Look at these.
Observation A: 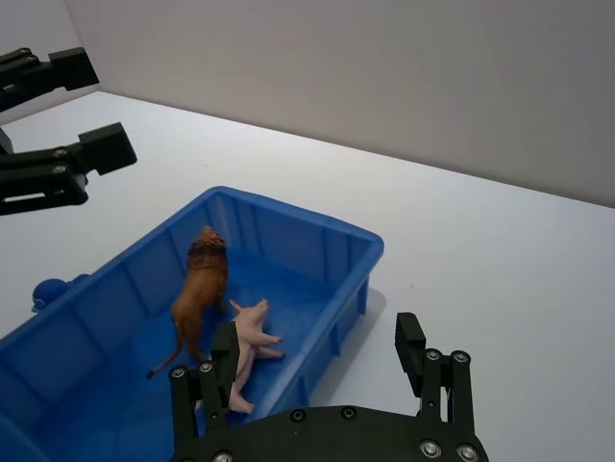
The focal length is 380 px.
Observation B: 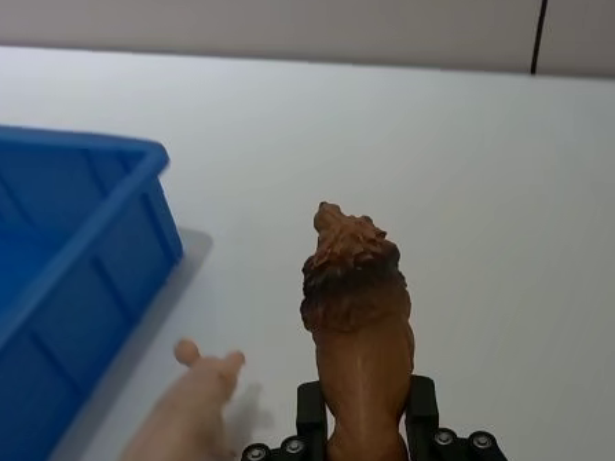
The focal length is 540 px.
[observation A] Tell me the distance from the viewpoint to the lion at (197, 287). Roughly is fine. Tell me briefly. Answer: The depth of the lion at (197, 287) is 290 mm.
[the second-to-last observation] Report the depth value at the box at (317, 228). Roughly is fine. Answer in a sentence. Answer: The box at (317, 228) has a depth from the camera of 316 mm.
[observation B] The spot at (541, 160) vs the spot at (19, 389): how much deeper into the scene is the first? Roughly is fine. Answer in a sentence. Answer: Along the optical axis, the spot at (541, 160) is offset behind the spot at (19, 389) by 138 mm.
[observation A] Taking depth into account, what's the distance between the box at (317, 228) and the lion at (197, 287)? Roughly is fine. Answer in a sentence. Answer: Measured point to point, the box at (317, 228) and the lion at (197, 287) are 107 mm apart.
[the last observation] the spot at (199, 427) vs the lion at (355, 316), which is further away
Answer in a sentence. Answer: Of the spot at (199, 427) and the lion at (355, 316), the one sitting further away is the spot at (199, 427).
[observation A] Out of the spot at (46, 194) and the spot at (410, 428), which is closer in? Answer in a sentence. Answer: Checking the spot at (46, 194) against the spot at (410, 428), the one with less depth is the spot at (410, 428).
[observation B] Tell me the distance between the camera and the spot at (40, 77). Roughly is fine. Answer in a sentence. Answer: Along the camera's viewing axis, the spot at (40, 77) is 542 mm out.
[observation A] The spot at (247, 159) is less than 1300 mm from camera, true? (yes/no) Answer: Yes
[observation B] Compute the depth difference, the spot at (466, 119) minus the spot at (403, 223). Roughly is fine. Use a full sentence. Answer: The distance from the camera to the spot at (466, 119) minus the distance to the spot at (403, 223) comes out to 77 mm.
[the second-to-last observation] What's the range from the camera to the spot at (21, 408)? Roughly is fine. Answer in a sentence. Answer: The distance from the camera to the spot at (21, 408) is 248 mm.
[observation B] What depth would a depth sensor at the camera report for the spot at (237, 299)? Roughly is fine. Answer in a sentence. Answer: Measured from the camera, the spot at (237, 299) is 304 mm away.
